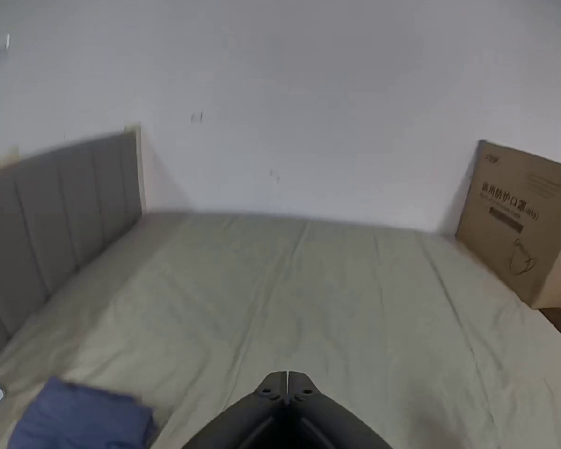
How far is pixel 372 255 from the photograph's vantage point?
84.6 cm

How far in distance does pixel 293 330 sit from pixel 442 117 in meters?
1.076

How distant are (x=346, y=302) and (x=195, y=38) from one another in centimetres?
108.7

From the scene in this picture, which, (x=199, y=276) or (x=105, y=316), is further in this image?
(x=199, y=276)

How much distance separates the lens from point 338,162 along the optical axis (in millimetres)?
1063

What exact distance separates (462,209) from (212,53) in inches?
51.85

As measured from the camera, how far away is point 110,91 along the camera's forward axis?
92.4 centimetres

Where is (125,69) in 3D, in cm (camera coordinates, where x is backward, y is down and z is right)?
(-89.5, -67.5, -64.9)

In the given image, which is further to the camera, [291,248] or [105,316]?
[291,248]

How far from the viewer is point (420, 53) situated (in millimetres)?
873

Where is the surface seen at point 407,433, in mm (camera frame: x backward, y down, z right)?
(-288, 315, 197)

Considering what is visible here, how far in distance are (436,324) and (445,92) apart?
97.4cm

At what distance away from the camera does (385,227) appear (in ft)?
3.670

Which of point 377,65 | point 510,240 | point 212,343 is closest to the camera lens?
point 212,343

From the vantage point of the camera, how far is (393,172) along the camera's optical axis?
1.071 meters

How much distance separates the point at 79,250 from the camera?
649mm

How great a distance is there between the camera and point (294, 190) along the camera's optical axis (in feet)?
3.634

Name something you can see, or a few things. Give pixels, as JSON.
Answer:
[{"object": "large cardboard box", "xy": [544, 224]}, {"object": "blue short-sleeved shirt", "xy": [76, 430]}]
